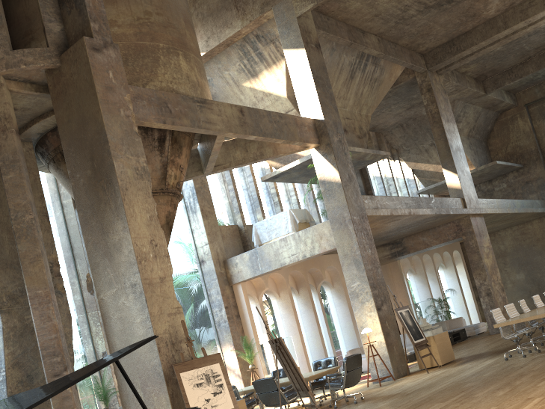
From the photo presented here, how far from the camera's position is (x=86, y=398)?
41476 millimetres

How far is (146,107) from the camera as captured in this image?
461 inches

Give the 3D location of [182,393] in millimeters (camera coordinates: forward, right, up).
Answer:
(8618, -1212, -2525)

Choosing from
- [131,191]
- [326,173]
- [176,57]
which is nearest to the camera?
[131,191]

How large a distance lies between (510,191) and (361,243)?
1655 cm

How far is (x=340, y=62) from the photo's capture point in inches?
763

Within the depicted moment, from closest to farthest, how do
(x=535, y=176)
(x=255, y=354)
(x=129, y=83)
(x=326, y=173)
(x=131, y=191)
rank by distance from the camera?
(x=131, y=191) < (x=129, y=83) < (x=326, y=173) < (x=255, y=354) < (x=535, y=176)

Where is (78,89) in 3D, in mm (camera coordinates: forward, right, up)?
(10080, -2877, 1686)

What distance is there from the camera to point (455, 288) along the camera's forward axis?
2842 cm

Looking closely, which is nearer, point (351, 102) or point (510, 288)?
point (351, 102)

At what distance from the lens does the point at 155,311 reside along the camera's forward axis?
9.21m

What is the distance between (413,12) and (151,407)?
13.9m

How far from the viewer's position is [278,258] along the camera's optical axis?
16.9 m

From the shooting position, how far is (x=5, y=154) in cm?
1011

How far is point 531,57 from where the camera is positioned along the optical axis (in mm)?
25028

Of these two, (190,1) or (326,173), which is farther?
(190,1)

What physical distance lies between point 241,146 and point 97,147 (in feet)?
20.3

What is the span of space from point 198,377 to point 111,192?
2951 millimetres

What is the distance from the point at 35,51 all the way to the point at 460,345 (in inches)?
566

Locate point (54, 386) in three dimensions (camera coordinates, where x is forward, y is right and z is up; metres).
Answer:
(2.55, -0.85, -0.71)

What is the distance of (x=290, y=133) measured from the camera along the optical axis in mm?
14835

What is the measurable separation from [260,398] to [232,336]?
529cm

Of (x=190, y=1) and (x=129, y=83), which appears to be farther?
(x=190, y=1)
